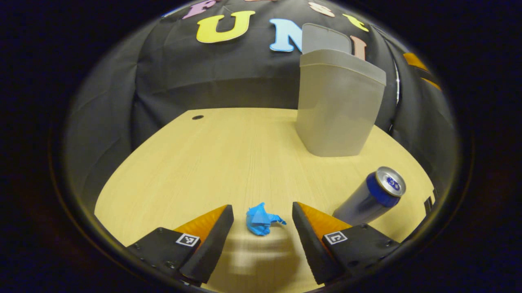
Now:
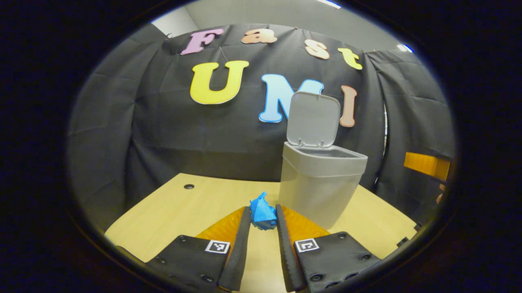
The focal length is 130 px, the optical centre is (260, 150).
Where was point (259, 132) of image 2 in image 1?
[271, 60]
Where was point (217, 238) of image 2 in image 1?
on the gripper
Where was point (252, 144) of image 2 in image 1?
[265, 72]
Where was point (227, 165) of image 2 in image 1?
[239, 96]
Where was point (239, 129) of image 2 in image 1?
[250, 59]
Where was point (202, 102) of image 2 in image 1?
[209, 41]
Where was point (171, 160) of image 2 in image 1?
[177, 99]
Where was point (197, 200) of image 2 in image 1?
[208, 127]
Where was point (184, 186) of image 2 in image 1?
[192, 118]
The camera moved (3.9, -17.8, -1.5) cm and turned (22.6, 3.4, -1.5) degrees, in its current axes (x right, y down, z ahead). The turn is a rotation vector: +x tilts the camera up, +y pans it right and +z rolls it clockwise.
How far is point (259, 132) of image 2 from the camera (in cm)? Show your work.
In image 1: (271, 60)
Lens distortion: too large to triangulate
Depth by eye ≈ 74.7 cm
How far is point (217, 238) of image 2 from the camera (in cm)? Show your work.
In image 1: it moves with the camera, so can't triangulate
Depth by eye ≈ 7.1 cm
